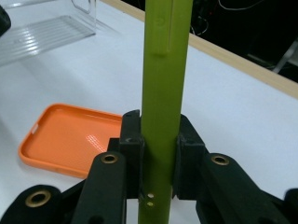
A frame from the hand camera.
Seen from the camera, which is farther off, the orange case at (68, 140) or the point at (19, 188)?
the orange case at (68, 140)
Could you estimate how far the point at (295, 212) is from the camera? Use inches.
2.1 in
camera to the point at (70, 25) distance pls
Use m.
0.372 m
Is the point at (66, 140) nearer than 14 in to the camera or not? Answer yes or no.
yes
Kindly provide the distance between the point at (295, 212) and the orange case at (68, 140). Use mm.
189 mm
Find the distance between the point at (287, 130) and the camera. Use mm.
267 mm
